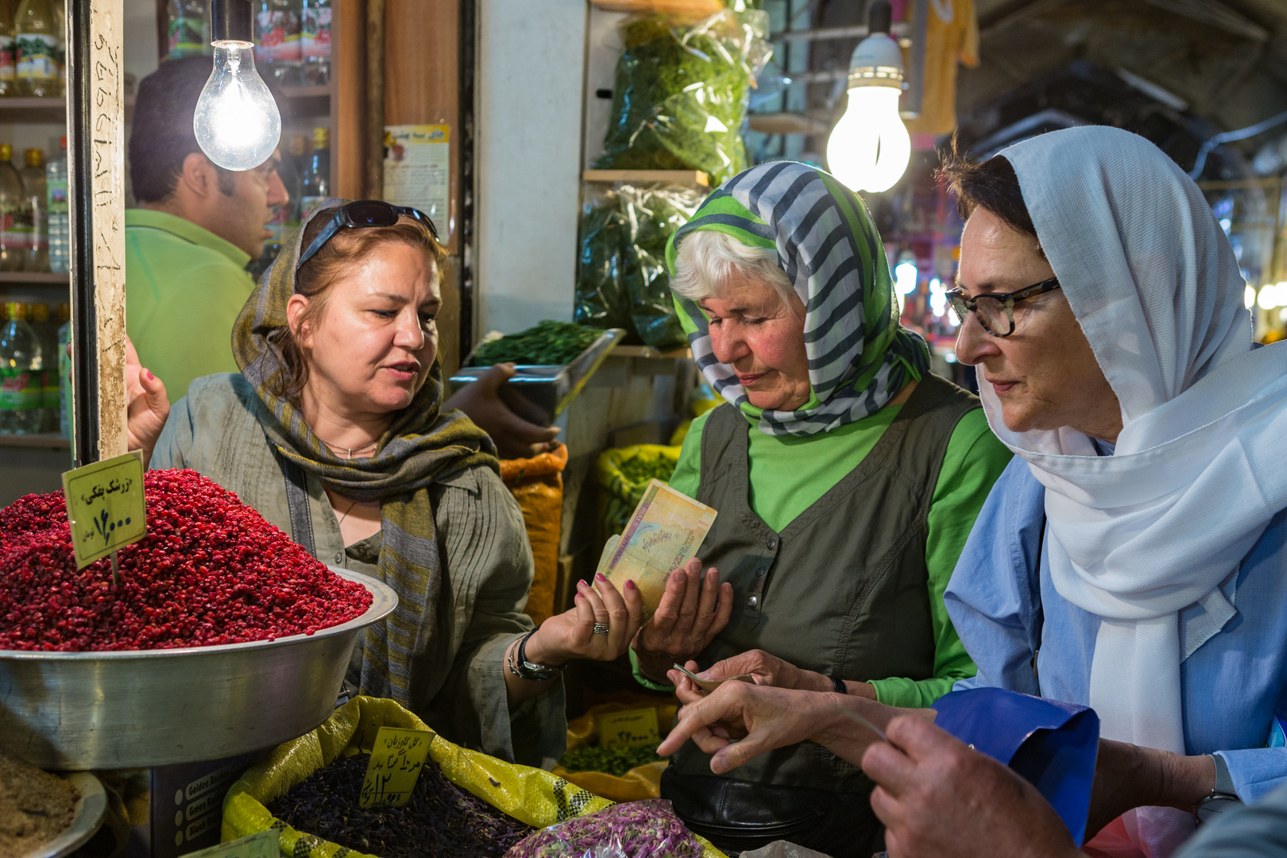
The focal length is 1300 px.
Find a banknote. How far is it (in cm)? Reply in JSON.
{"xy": [658, 542], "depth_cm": 159.1}
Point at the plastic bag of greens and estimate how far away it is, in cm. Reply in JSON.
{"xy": [685, 93], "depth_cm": 265.7}
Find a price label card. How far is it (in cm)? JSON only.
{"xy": [106, 506], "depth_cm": 120.1}
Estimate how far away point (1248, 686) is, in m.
1.319
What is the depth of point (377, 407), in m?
1.761
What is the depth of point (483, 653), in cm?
173.2
